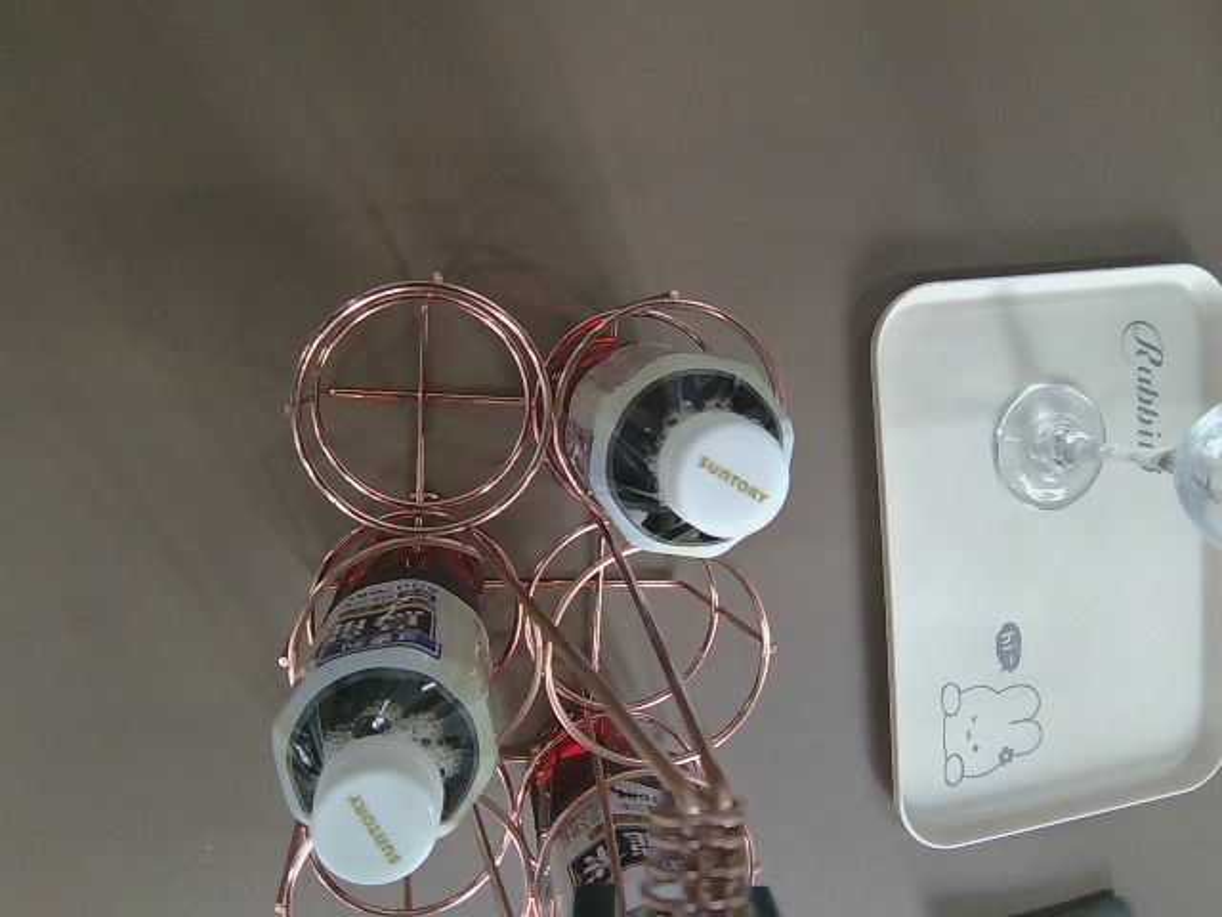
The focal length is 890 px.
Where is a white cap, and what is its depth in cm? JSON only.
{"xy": [375, 816], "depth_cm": 21.0}
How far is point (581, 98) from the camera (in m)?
0.416
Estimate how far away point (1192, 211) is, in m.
0.496
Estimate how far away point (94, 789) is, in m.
0.398
